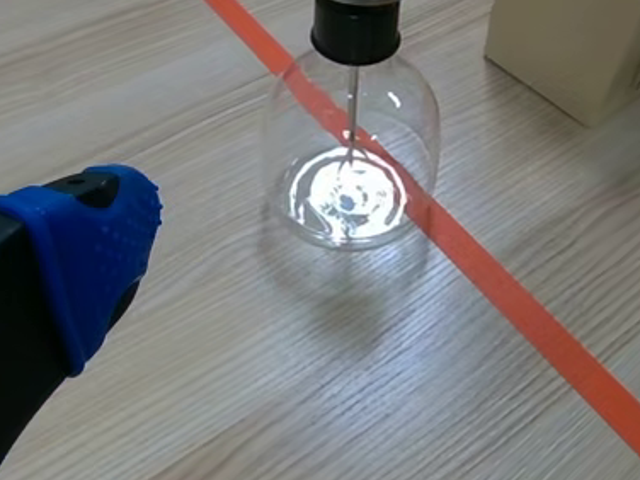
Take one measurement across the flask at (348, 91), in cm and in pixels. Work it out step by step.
Real size ≈ 7.7 cm
Edges: (273, 91), (431, 91)
Size in pixels = 431 − 273 = 158 px
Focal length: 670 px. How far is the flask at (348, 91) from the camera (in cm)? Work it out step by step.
Distance = focal length × real size ÷ size in pixels = 670 × 7.7 ÷ 158 = 32.7 cm
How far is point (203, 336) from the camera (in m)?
0.329
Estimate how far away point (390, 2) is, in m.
0.265
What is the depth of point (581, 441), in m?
0.301
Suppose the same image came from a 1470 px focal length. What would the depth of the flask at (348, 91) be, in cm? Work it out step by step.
Distance = focal length × real size ÷ size in pixels = 1470 × 7.7 ÷ 158 = 71.6 cm
